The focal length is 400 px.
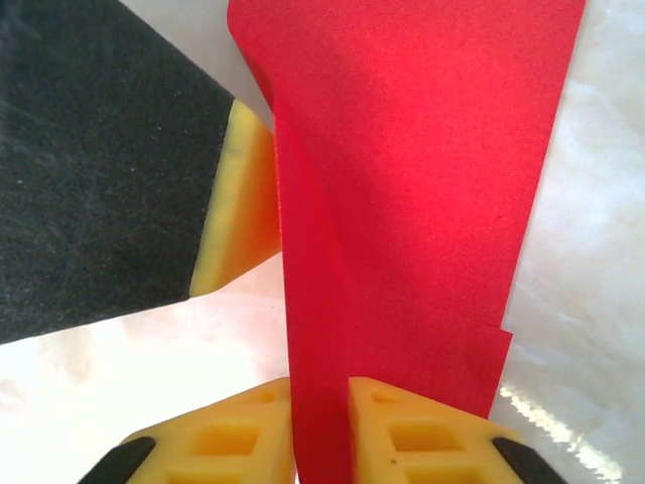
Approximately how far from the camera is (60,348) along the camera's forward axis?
0.12m

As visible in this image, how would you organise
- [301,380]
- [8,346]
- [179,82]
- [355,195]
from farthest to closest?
[8,346] > [355,195] > [301,380] > [179,82]

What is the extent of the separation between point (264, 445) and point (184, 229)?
36 mm

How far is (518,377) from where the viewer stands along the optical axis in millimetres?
97

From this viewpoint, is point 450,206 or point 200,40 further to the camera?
point 200,40

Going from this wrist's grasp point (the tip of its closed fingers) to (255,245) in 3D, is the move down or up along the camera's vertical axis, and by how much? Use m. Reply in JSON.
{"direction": "up", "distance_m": 0.035}

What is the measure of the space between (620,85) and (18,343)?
192 mm

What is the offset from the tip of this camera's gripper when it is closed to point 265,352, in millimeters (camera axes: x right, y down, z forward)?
(-17, -6, 18)

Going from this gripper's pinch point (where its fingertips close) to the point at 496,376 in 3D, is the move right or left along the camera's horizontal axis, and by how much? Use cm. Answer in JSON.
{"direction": "right", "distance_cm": 4.2}

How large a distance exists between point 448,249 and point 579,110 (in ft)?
0.16

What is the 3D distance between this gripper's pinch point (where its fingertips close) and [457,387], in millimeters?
33

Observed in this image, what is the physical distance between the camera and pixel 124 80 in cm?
5.3

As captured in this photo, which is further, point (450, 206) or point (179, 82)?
point (450, 206)

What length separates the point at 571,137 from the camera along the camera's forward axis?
0.10m

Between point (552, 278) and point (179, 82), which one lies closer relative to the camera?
point (179, 82)

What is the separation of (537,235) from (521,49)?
0.158 ft

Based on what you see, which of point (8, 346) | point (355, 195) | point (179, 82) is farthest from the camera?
point (8, 346)

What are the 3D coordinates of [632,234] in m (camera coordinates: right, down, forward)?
(0.076, -0.003, 0.096)

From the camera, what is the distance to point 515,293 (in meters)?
0.10

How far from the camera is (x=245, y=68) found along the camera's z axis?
0.398 ft

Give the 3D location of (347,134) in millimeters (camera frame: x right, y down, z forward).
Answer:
(7, -30, 108)

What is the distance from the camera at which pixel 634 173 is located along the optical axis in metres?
0.10

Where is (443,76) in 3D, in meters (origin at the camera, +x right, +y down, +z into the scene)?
(0.032, -0.045, 0.104)

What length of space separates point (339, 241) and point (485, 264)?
0.124 ft

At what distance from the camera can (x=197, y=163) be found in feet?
0.20

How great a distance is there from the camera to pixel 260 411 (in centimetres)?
7.3

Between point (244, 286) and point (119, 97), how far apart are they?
6.9 cm
